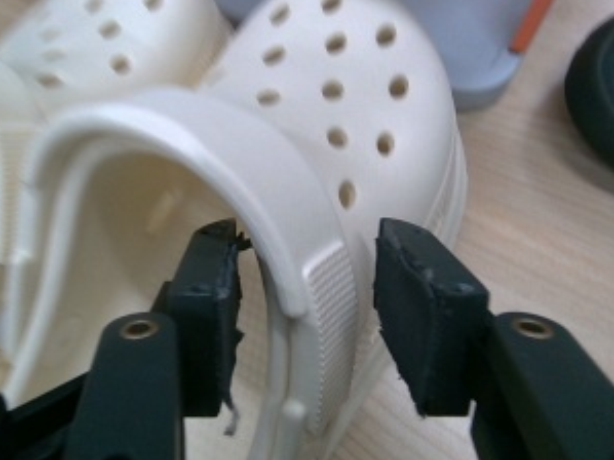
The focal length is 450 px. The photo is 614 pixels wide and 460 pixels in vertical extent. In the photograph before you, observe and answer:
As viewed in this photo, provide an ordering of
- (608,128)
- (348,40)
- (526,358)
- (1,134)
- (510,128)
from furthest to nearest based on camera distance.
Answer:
(510,128) > (608,128) > (348,40) > (1,134) > (526,358)

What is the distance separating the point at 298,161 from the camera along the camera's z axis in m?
0.078

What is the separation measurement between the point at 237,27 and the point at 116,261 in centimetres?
16.3

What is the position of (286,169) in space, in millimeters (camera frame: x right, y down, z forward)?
(-4, -12, 89)

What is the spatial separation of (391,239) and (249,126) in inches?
1.46

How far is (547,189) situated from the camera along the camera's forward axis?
19.2 centimetres

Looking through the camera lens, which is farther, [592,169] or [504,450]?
[592,169]

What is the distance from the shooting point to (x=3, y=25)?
0.279 meters

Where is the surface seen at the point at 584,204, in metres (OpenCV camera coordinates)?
(0.111, -0.010, 0.188)

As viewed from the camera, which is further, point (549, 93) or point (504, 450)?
point (549, 93)

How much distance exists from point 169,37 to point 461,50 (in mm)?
135

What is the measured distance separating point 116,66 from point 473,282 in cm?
14.4

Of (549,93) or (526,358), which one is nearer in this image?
(526,358)

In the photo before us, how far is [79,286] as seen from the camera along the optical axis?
0.122m

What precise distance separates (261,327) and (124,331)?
0.111 m

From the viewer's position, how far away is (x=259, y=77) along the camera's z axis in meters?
0.143

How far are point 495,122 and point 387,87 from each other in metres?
0.089

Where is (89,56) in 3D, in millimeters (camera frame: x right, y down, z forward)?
(-78, -62, 154)

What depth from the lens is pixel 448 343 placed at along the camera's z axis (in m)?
0.075

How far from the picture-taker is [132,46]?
6.36 inches

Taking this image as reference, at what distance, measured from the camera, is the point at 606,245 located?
180 mm

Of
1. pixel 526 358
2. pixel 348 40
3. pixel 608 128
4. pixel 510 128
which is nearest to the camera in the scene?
pixel 526 358

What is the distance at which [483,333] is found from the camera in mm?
75
